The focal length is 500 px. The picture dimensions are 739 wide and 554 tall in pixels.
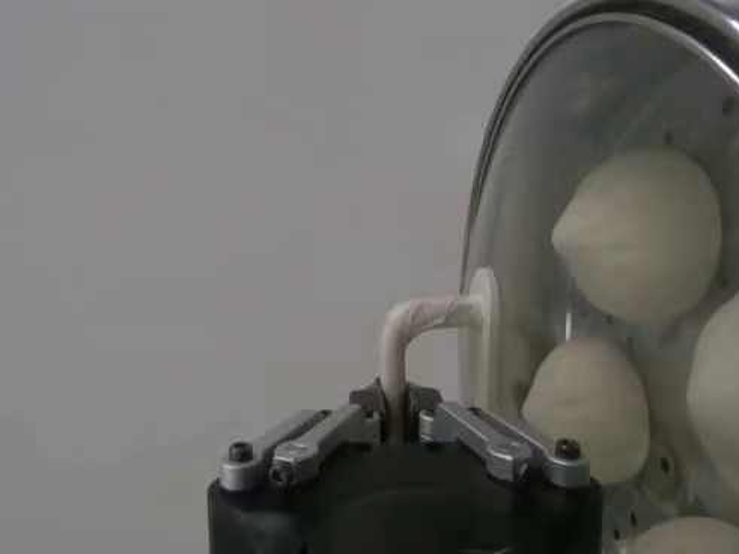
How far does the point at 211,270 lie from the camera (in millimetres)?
529

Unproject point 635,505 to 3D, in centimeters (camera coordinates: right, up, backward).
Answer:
(13.8, -11.8, -25.6)

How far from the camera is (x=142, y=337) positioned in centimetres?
50.1

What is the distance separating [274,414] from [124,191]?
0.283 metres

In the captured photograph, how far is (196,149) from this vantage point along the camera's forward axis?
54.4 centimetres

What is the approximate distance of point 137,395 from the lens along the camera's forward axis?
492mm

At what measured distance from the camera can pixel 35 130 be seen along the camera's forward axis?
51.4 cm

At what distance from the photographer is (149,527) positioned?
476mm

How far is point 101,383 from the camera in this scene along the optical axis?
489mm

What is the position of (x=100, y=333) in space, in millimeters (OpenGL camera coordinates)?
(-273, -57, -495)

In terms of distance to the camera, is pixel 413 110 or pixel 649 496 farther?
pixel 413 110

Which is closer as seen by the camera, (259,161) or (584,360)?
(584,360)

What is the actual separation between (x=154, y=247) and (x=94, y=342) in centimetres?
11.3

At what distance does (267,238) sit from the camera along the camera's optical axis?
54.1cm

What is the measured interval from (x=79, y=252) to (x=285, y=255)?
21.0cm

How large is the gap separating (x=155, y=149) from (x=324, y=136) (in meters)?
0.184

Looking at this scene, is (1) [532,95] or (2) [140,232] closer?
(1) [532,95]

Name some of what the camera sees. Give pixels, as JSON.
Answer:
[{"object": "clear cover", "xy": [542, 181]}]
